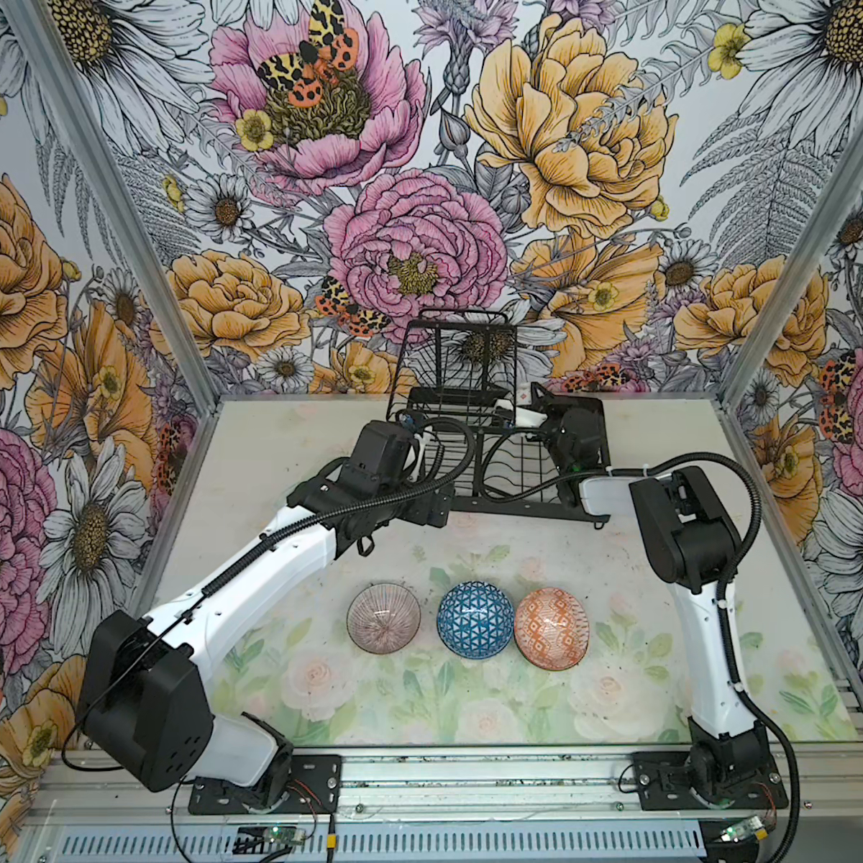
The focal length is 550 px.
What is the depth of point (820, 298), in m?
0.982
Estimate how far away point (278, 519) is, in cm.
55.0
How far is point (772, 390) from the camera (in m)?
1.128
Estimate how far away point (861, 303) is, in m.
0.889
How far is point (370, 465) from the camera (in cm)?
62.2
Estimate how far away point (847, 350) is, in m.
0.920
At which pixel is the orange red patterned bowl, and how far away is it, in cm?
(551, 629), 86.5 cm
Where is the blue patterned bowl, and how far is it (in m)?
(475, 618), 0.874 m
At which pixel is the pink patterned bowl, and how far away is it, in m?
(384, 617), 0.896 m
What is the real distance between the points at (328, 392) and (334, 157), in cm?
52.8
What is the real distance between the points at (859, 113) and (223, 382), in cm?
127.0
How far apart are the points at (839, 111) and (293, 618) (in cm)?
117.4
